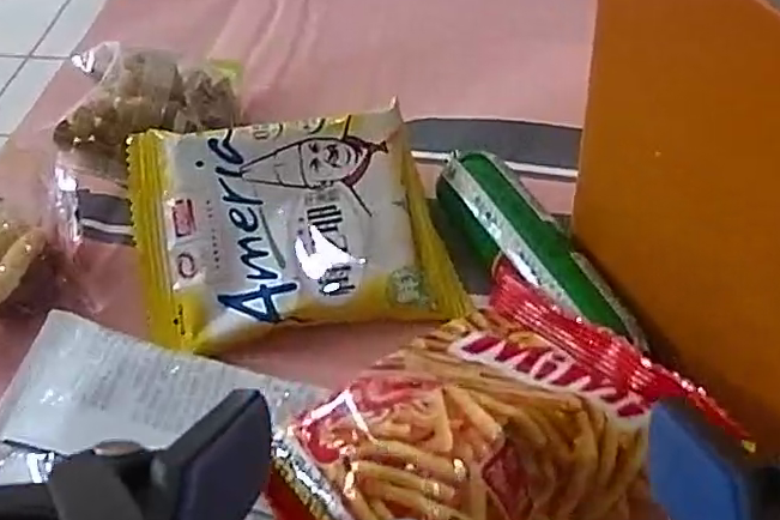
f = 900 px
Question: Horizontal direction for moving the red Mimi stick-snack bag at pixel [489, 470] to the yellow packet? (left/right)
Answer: left

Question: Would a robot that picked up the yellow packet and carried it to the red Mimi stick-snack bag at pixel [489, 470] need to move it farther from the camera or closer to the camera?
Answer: closer

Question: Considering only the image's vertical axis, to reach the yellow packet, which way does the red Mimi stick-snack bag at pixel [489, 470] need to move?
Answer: up

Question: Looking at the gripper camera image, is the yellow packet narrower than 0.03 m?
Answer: no

